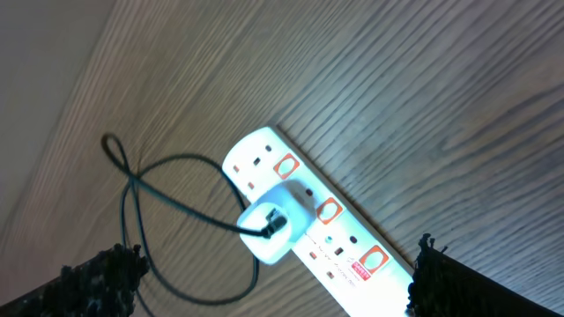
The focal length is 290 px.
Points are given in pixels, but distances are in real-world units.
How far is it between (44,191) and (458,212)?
592 mm

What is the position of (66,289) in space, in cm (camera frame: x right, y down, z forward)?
(-4.8, 2.9, 6.3)

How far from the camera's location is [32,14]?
1.017 feet

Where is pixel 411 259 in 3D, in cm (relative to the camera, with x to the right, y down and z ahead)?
(11.6, 8.9, 24.9)

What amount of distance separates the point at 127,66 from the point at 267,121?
0.688 ft

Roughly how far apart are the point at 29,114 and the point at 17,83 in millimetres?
60

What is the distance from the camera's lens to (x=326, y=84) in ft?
0.852

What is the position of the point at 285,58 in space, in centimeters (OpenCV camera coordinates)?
(0.6, -9.4, 27.3)

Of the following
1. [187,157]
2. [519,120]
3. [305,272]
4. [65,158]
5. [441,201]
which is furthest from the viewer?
[65,158]

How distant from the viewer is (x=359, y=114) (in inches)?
9.91

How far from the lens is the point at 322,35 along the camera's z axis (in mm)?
256

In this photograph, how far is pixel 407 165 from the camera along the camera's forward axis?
24.1 cm

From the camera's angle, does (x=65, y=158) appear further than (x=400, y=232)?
Yes

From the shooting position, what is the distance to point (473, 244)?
22.8 cm

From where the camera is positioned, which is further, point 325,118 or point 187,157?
point 187,157

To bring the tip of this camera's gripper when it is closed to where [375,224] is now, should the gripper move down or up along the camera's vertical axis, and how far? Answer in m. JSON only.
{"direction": "down", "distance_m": 0.025}

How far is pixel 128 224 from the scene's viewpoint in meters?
0.397

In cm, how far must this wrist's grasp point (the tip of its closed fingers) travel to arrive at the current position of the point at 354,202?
18.2

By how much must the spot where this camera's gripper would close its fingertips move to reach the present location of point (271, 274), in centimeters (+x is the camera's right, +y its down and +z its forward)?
(-0.8, 9.2, 21.6)

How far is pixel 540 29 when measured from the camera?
19.5cm

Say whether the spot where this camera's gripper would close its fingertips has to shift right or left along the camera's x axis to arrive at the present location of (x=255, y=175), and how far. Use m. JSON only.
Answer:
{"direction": "left", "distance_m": 0.023}

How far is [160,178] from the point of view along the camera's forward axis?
14.20 inches

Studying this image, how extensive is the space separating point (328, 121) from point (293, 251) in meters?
0.137

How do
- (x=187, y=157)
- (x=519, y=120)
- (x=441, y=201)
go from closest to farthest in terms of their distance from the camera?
1. (x=519, y=120)
2. (x=441, y=201)
3. (x=187, y=157)

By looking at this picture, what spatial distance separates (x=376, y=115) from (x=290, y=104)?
81 millimetres

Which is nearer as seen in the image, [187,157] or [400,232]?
[400,232]

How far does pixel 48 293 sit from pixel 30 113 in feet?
1.518
